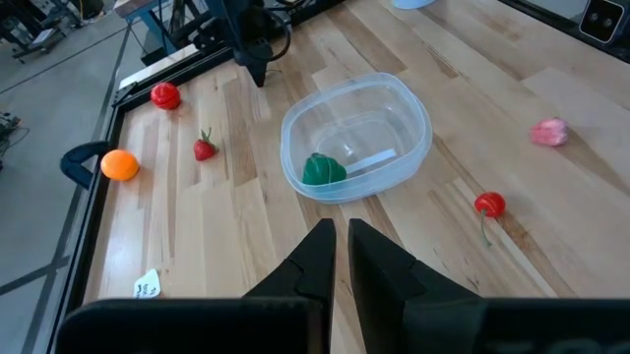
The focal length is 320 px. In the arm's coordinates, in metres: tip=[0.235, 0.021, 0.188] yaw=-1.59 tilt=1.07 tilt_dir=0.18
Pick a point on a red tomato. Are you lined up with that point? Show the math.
Red tomato: at (490, 202)
Going straight down, the gripper lands at: (417, 353)
Offset right in the picture ≈ 0.091 m
Offset up in the picture ≈ 0.115 m
Picture right, in the arm's axes = (cos(yaw), sin(yaw)) = (cos(-1.59), sin(-1.59)) = (-0.019, -1.000)
Picture up, in the arm's axes = (-sin(yaw), cos(yaw)) = (1.000, -0.019)
Move = offset right × picture right + offset up × picture up = 0.091 × (-0.019, -1.000) + 0.115 × (1.000, -0.019) = (0.113, -0.093) m
Goal = tip + move = (0.235, 0.021) + (0.113, -0.093) = (0.348, -0.072) m
Distance to move = √(0.113² + (-0.093)²) = 0.146 m
Lined up (within 0.02 m)? 0.146 ≥ 0.02, so no
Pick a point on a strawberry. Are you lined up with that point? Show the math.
Strawberry: at (207, 150)
Going straight down, the gripper lands at: (417, 353)
Offset right in the picture ≈ -0.258 m
Offset up in the picture ≈ 0.292 m
Picture right, in the arm's axes = (cos(yaw), sin(yaw)) = (cos(-1.59), sin(-1.59)) = (-0.019, -1.000)
Picture up, in the arm's axes = (-sin(yaw), cos(yaw)) = (1.000, -0.019)
Move = offset right × picture right + offset up × picture up = -0.258 × (-0.019, -1.000) + 0.292 × (1.000, -0.019) = (0.297, 0.252) m
Goal = tip + move = (0.235, 0.021) + (0.297, 0.252) = (0.532, 0.273) m
Distance to move = √(0.297² + 0.252²) = 0.390 m
Lined up (within 0.02 m)? 0.390 ≥ 0.02, so no
